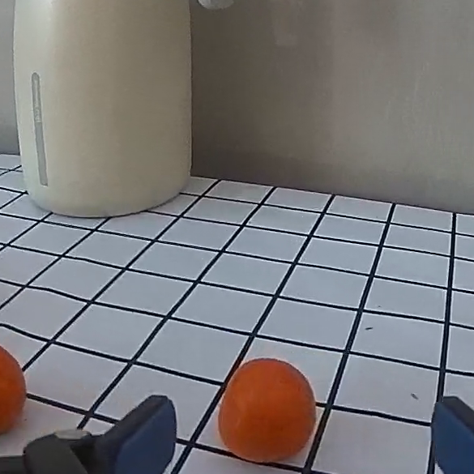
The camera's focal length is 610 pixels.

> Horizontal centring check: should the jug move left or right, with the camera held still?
right
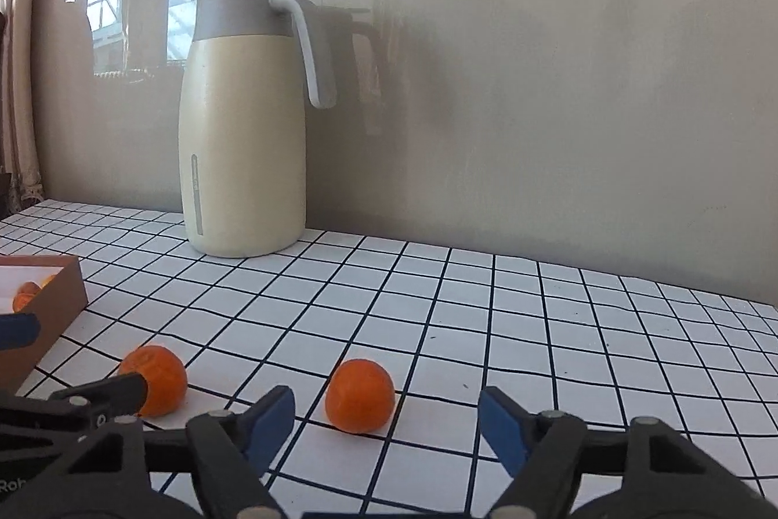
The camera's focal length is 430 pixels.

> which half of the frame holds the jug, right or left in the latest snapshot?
left
